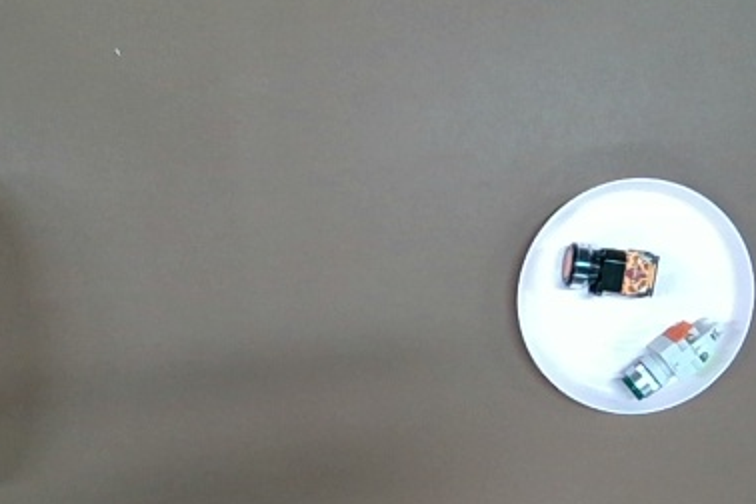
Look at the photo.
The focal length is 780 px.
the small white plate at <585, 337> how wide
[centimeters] Edge to edge, the small white plate at <585, 337> spans 18 cm.
